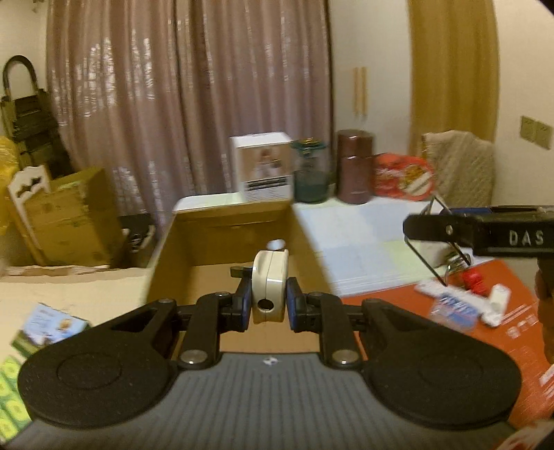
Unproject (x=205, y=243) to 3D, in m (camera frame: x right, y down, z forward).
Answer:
(-0.122, 0.045, 0.477)

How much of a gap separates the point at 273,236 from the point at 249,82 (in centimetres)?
119.2

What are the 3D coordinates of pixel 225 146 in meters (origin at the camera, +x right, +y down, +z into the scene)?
(-0.266, -0.430, 1.487)

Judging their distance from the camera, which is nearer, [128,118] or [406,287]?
[406,287]

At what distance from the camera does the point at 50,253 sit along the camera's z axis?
35.26 inches

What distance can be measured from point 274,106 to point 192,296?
1283 mm

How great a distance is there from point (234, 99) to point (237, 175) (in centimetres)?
97.8

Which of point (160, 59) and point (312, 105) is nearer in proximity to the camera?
point (160, 59)

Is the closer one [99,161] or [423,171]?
[423,171]

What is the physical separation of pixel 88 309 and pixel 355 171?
978 mm

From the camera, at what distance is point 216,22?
1137mm

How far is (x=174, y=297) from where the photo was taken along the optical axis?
1.217 feet

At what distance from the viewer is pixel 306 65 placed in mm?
1353

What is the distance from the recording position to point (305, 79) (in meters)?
1.395

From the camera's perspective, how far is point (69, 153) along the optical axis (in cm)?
138.4

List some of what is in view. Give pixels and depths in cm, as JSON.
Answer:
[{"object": "blue-labelled case", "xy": [453, 306], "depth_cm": 32.2}, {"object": "cream plastic gadget", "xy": [269, 280], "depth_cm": 12.7}, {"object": "cardboard box", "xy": [221, 222], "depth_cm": 45.6}, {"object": "red toy", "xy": [472, 278], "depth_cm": 35.9}, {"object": "orange mat", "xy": [398, 294], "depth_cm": 40.4}]

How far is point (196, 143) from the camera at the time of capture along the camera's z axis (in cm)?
141.7

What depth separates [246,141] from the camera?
2.047ft
